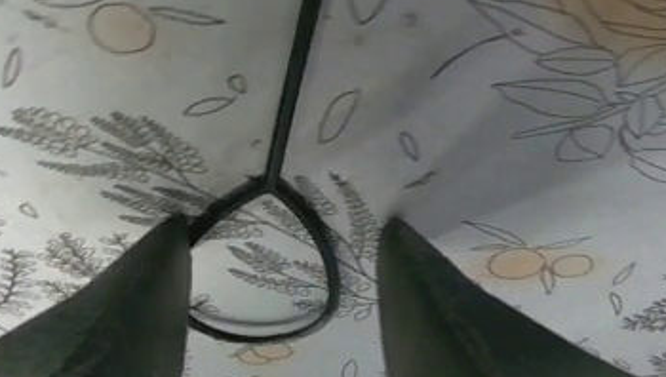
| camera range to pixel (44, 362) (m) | 0.081 |
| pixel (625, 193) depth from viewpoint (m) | 0.143 |
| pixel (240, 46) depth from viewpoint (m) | 0.113 |
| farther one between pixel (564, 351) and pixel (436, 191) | pixel (436, 191) |
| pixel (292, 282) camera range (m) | 0.165 |
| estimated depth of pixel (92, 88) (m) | 0.118 |
